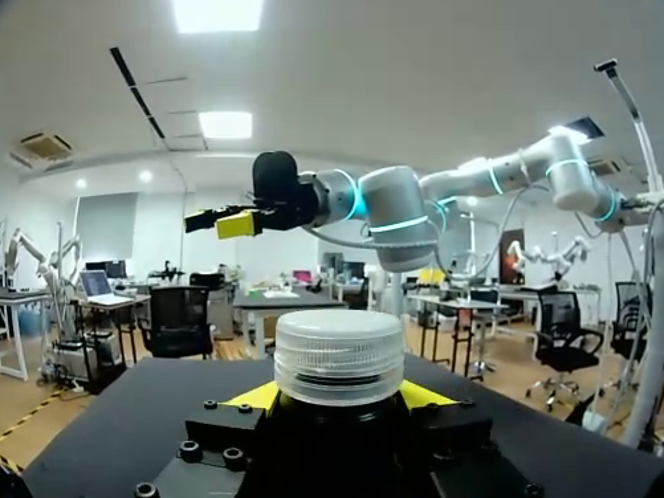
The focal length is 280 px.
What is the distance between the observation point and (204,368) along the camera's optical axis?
0.539 meters

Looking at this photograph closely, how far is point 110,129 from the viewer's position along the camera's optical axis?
6.467 ft

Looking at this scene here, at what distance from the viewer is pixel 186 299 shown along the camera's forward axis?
1734mm

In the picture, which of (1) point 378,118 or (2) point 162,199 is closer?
(1) point 378,118

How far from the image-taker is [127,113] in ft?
5.954

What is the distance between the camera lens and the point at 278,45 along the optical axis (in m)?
1.417

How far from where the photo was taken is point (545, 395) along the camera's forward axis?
172.3 centimetres

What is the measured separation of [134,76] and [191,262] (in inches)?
105.93

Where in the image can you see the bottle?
(337, 488)

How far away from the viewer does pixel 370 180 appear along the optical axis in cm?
42.9

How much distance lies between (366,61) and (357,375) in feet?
6.601

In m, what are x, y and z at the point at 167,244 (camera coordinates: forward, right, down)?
(3.598, -2.385, -0.109)

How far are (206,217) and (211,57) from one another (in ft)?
5.820

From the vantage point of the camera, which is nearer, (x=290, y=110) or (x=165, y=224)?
(x=290, y=110)

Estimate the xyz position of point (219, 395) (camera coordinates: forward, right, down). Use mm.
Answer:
(424, -203, 258)

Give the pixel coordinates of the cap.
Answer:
[338,355]

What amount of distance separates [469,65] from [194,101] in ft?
6.919

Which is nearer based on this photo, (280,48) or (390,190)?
(390,190)

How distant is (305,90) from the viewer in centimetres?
192.9
